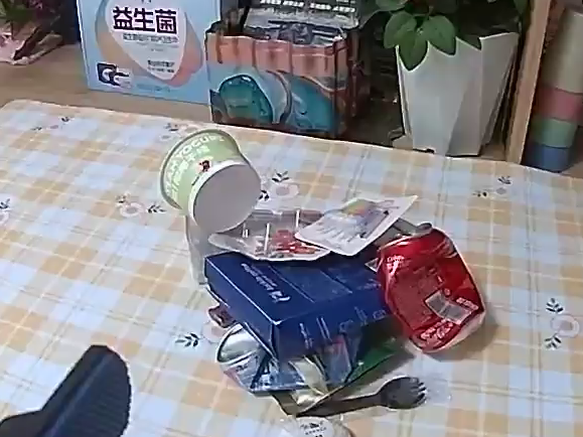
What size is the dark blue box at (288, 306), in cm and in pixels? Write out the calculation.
Physical size ≈ 13.1 cm
Opposite edges: (224, 305), (386, 309)
Size in pixels = √((386 - 224)² + (309 - 305)²) = 162 px
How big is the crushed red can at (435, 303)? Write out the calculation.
Physical size ≈ 9.7 cm
Opposite edges: (403, 238), (456, 344)
Size in pixels = √((456 - 403)² + (344 - 238)²) = 119 px
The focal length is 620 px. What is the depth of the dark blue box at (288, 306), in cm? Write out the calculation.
Distance from the camera = focal length · physical size / size in pixels = 620 · 13.1 / 162 = 50.1 cm
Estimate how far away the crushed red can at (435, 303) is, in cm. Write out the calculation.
Distance from the camera = focal length · physical size / size in pixels = 620 · 9.7 / 119 = 50.5 cm
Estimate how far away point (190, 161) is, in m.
0.520
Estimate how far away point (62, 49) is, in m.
1.137
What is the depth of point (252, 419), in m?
0.449
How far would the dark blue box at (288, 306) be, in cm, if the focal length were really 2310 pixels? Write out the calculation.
Distance from the camera = focal length · physical size / size in pixels = 2310 · 13.1 / 162 = 186.8 cm
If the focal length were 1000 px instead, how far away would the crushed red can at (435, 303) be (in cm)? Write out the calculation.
Distance from the camera = focal length · physical size / size in pixels = 1000 · 9.7 / 119 = 81.5 cm
